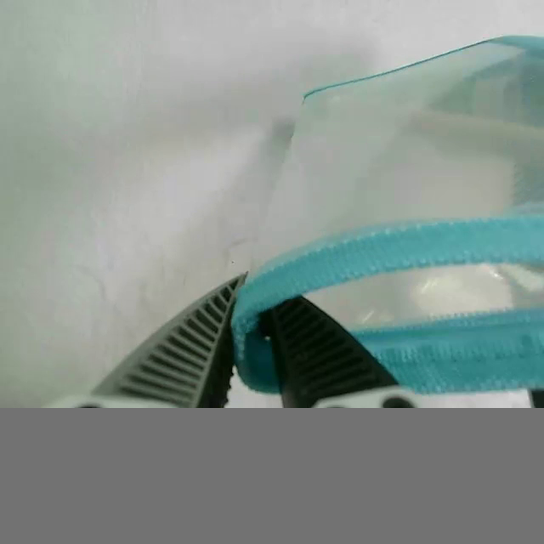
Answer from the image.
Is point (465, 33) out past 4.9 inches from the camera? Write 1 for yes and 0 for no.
1
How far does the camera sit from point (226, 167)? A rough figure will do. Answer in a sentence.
The estimated depth of point (226, 167) from the camera is 11 inches.
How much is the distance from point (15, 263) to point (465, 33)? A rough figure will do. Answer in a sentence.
A string stretched from point (15, 263) to point (465, 33) would measure 14 inches.
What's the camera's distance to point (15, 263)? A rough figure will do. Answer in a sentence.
The camera sees point (15, 263) at a depth of 10 inches.
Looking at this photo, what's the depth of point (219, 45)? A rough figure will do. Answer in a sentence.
The camera sees point (219, 45) at a depth of 10 inches.
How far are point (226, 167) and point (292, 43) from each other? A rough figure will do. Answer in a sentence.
A straight line from point (226, 167) to point (292, 43) would be 4 inches long.
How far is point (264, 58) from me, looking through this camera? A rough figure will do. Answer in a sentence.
The distance between the lens and point (264, 58) is 10 inches.
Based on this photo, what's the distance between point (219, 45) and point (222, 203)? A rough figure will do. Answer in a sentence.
Between point (219, 45) and point (222, 203), the distance is 4 inches.
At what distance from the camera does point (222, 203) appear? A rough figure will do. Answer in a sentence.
In this image, the depth of point (222, 203) is roughly 11 inches.
